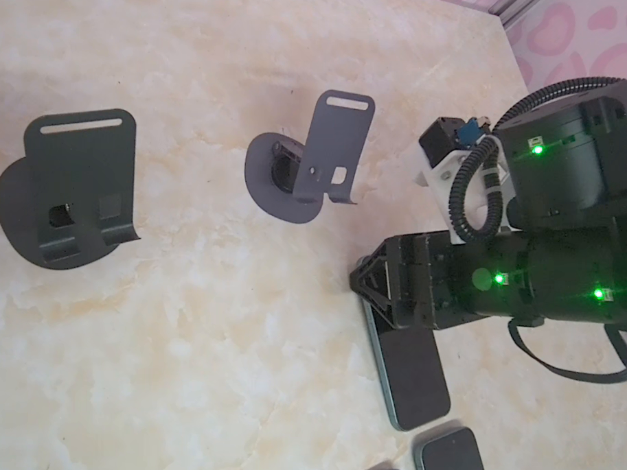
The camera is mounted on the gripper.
Where along the depth axis is the surface at 441,265, counting from the camera? [mm]

345

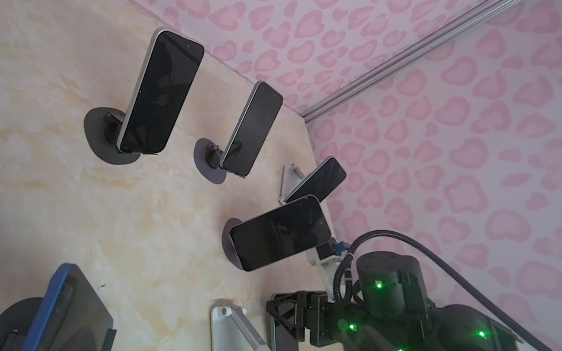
Where along the depth axis is the surface at 281,220, counting from the camera? [mm]

458

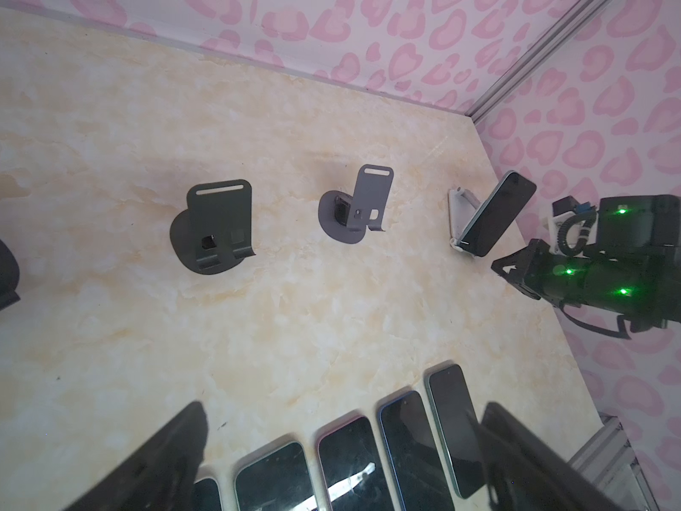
Where along the depth axis is the surface at 255,384, counting from the camera? [mm]

311

